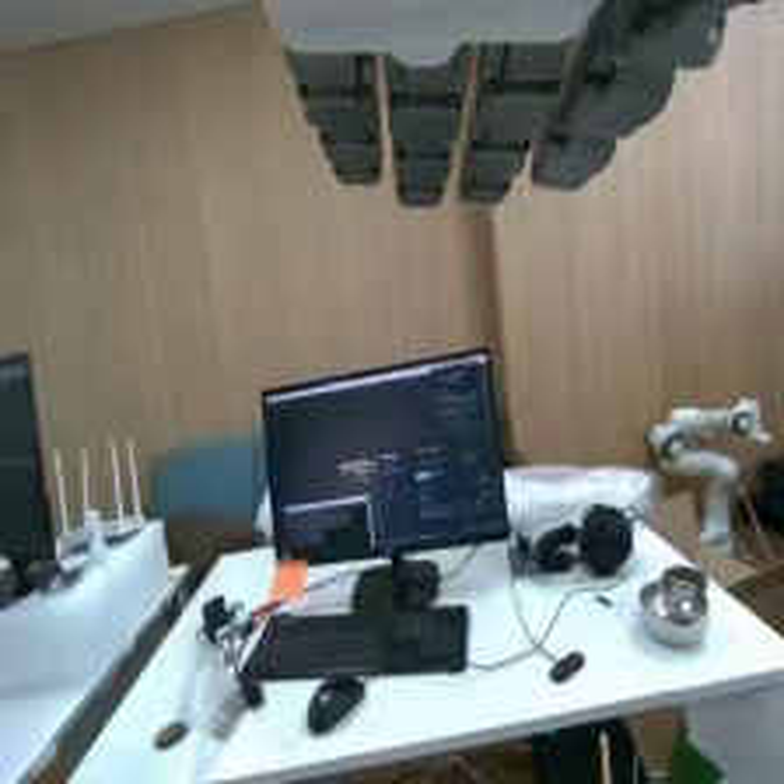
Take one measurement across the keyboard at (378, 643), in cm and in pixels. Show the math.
True size ~ 43.5 cm
Endpoints: (252, 651), (465, 638)
Size in pixels = sqrt((465 - 252)**2 + (651 - 638)**2) = 213 px
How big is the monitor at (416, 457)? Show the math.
True size ~ 53.0 cm
Endpoints: (270, 477), (499, 446)
Size in pixels = sqrt((499 - 270)**2 + (477 - 446)**2) = 231 px
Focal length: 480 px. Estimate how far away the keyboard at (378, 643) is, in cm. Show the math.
Distance = focal length * true size / size in pixels = 480 * 43.5 / 213 = 98.0 cm
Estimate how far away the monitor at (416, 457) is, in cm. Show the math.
Distance = focal length * true size / size in pixels = 480 * 53.0 / 231 = 110.1 cm
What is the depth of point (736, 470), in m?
2.469
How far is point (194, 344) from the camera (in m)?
2.733
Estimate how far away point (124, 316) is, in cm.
273.1
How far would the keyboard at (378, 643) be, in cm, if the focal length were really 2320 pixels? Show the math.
Distance = focal length * true size / size in pixels = 2320 * 43.5 / 213 = 473.8 cm
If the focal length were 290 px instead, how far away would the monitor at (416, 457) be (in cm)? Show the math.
Distance = focal length * true size / size in pixels = 290 * 53.0 / 231 = 66.5 cm
